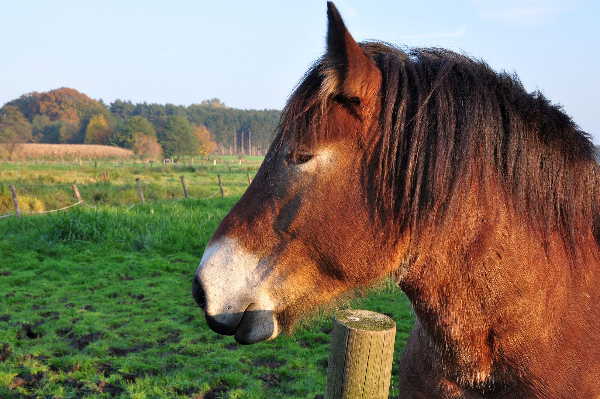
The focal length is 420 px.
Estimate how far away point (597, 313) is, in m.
0.807
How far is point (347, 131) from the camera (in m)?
0.777
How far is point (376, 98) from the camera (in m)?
0.782
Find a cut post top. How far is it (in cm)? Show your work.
Pixel: (365, 320)
Edge pixels: (335, 315), (395, 325)
Span in pixels = √((395 - 335)² + (325 - 315)²) = 61 px
Real span ≈ 13.0 cm
Depth = focal length × real span / span in pixels = 420 × 13.0 / 61 = 89.5 cm
